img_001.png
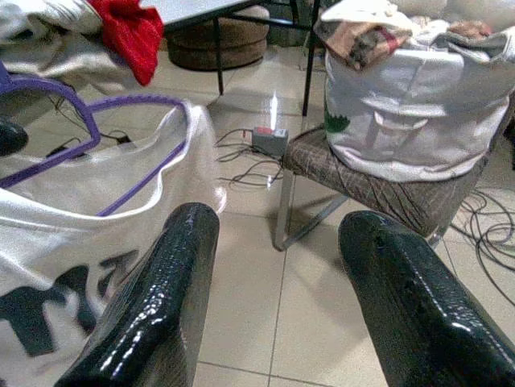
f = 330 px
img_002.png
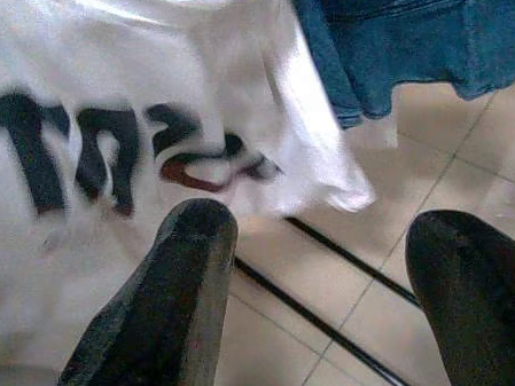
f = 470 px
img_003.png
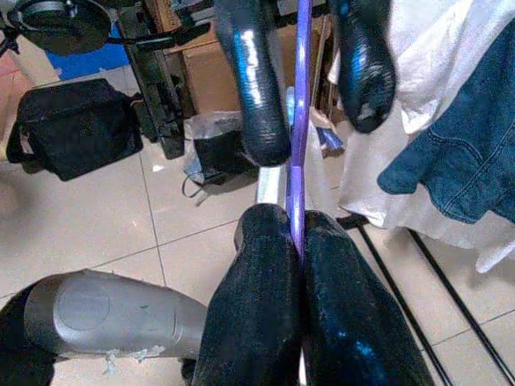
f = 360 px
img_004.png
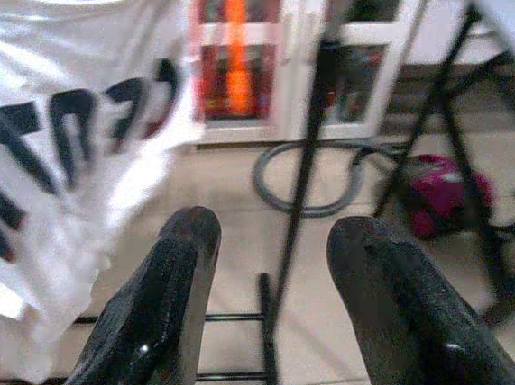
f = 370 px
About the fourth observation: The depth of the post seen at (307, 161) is 47.2 centimetres.
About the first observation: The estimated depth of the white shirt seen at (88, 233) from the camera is 26.0 centimetres.
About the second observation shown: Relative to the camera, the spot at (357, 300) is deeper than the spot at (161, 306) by 72.3 centimetres.
